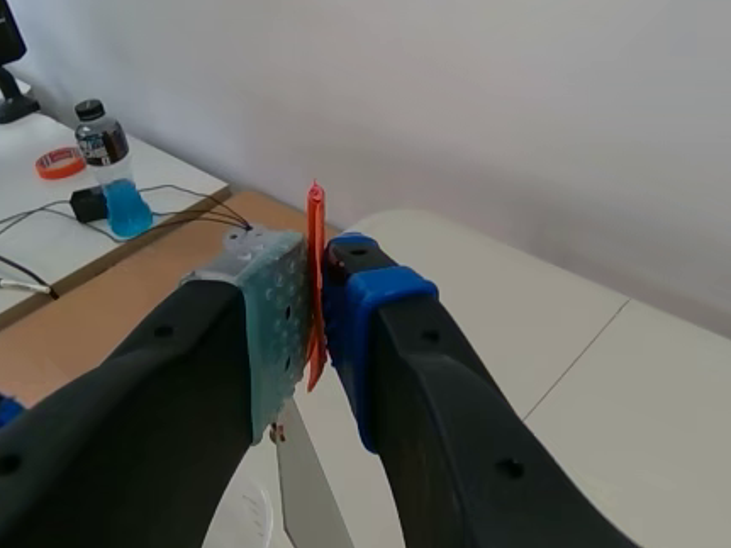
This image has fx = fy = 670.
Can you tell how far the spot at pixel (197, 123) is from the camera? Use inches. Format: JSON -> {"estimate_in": 47}
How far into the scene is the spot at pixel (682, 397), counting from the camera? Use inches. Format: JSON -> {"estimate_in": 19}
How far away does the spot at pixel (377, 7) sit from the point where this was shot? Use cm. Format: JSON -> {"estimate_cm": 76}
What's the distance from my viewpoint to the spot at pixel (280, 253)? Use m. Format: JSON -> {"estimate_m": 0.12}
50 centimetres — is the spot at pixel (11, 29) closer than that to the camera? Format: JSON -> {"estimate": false}
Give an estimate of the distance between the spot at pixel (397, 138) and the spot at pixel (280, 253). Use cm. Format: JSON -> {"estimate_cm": 76}
